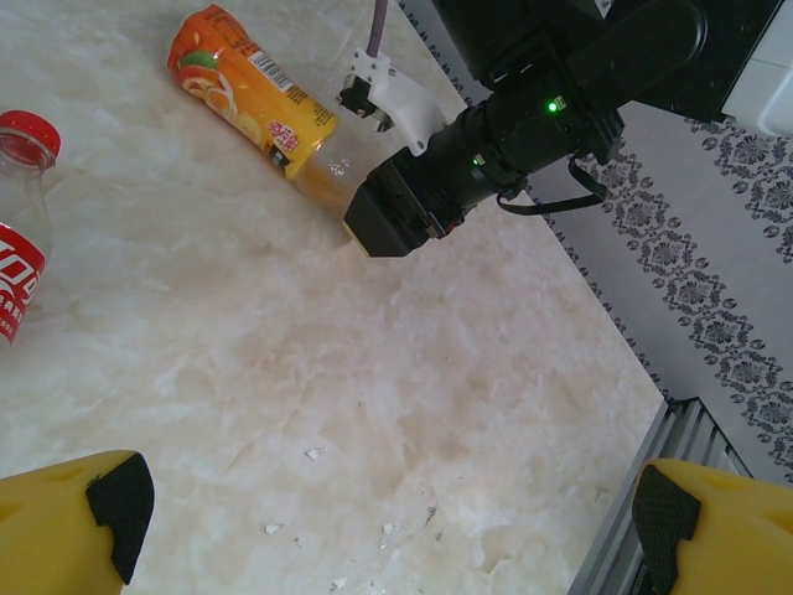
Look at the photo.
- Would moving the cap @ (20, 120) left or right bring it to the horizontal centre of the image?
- right
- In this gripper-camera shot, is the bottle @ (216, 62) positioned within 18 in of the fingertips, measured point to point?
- yes
